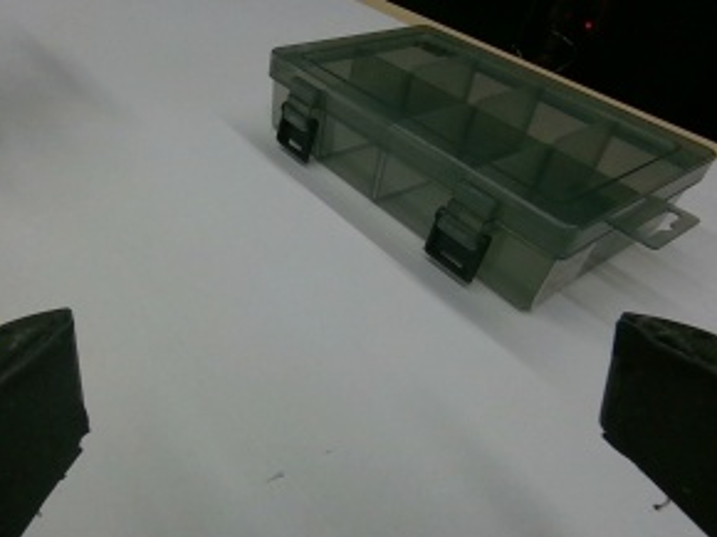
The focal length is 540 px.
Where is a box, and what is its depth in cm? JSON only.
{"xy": [381, 105], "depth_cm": 26.3}
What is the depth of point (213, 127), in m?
0.327
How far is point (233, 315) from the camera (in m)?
0.215
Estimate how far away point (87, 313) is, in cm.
20.8
